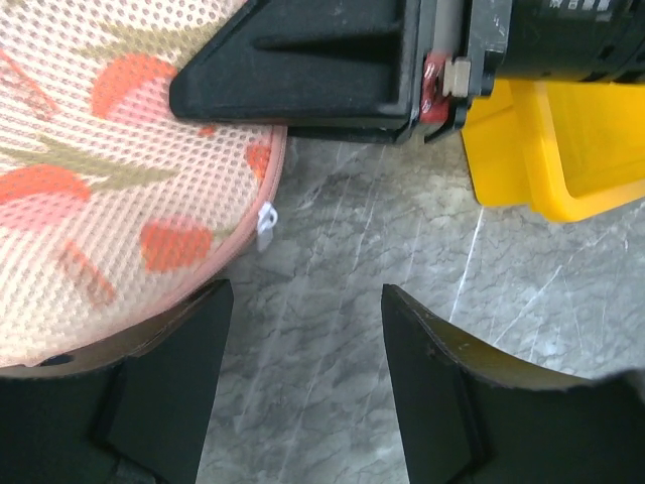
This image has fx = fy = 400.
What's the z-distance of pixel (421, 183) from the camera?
About 0.231 m.
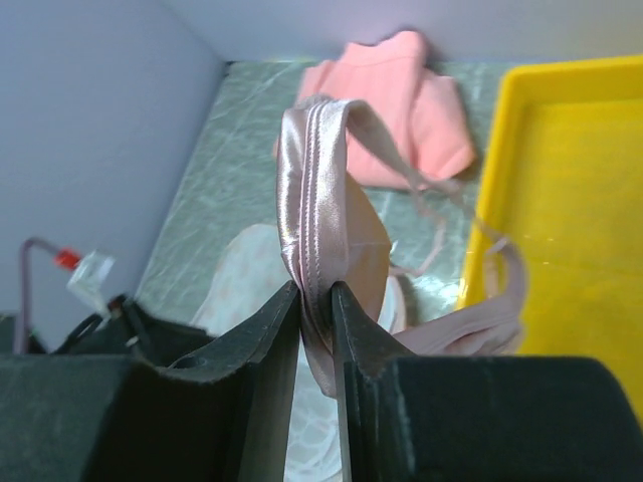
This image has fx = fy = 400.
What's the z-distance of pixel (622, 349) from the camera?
About 0.382 m.
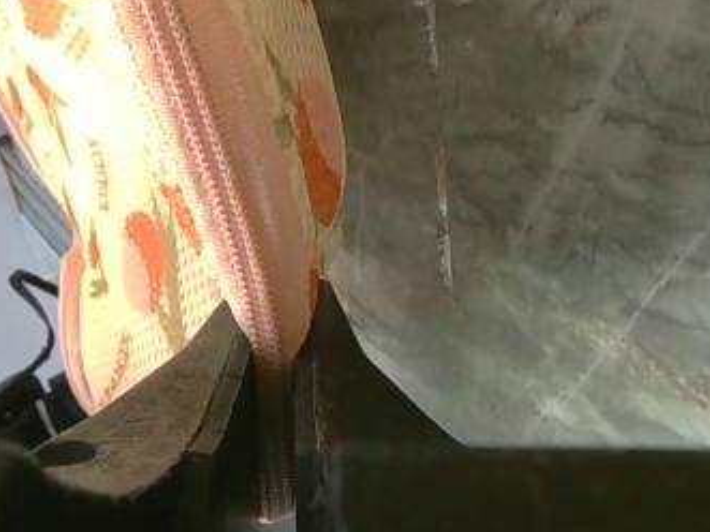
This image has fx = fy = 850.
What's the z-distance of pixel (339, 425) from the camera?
About 0.084 m.
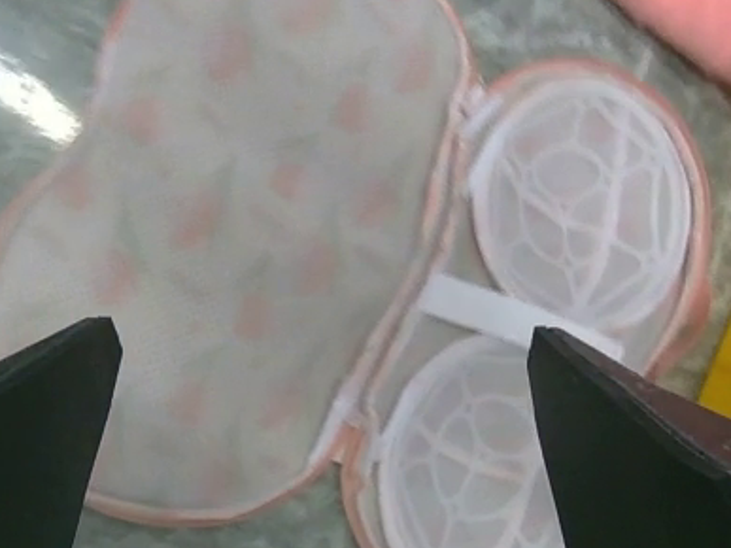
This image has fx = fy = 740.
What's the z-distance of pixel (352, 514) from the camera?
About 0.401 m.
